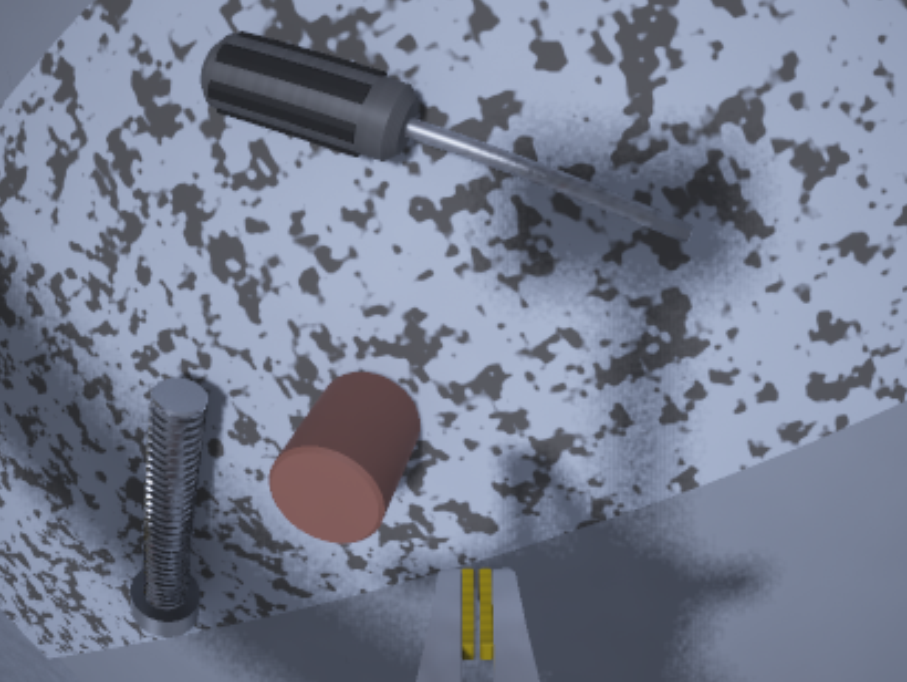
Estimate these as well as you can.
Relative to the jaws, the side-to-side position of the screwdriver @ column 370, row 116 is 24 millimetres to the left.
Measured left/right from the fingertips, the point at column 436, row 441 sits 12 millimetres to the left.
The approach depth from the fingertips to the cylinder @ column 346, row 459 is about 42 millimetres.
In the photo, the bolt @ column 171, row 510 is found to the left of the gripper.
The Euclidean distance from the gripper fingertips to the point at column 580, row 142 is 107 millimetres.
The left-right offset of the cylinder @ column 346, row 459 with respect to the end effector is 33 millimetres to the left.
The straight-line distance between the gripper tips and the point at column 695, row 658 is 167 millimetres.
